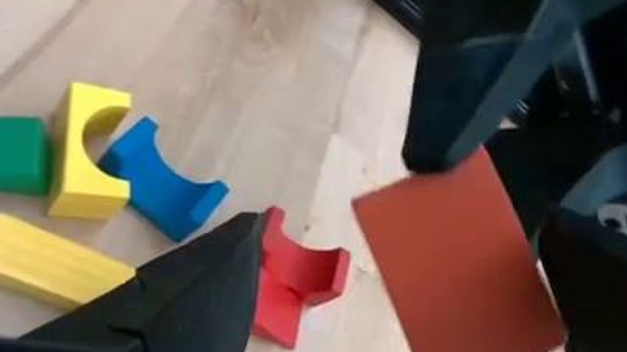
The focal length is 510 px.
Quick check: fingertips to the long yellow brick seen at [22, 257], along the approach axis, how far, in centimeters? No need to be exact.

approx. 9 centimeters

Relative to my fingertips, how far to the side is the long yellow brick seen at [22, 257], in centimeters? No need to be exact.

left by 15 centimeters

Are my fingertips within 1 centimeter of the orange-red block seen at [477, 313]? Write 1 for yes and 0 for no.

0

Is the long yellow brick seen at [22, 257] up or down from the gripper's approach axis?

down

